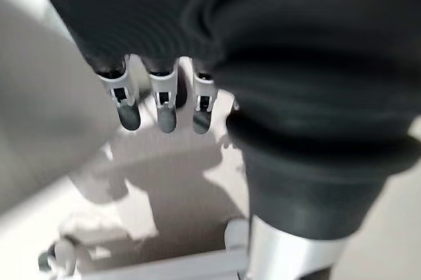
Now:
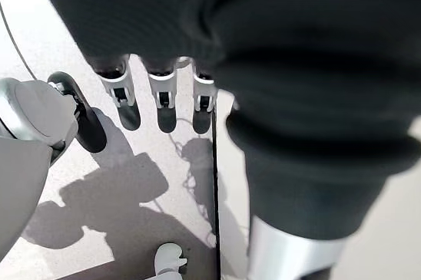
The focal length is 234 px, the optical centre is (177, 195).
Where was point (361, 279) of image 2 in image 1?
out of view
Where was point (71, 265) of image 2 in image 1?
[142, 228]
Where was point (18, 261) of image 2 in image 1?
[98, 218]
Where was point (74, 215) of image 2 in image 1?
[149, 179]
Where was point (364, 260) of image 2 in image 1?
out of view
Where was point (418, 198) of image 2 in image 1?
out of view
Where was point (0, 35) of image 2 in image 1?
out of view
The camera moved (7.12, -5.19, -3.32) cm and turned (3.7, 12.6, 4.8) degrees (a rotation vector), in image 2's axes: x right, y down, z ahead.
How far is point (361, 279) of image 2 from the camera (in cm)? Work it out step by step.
Same point in image 1: out of view, so can't triangulate
Depth ≈ 34.0 cm
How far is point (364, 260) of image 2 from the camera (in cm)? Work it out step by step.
Same point in image 1: out of view, so can't triangulate
Depth ≈ 33.0 cm
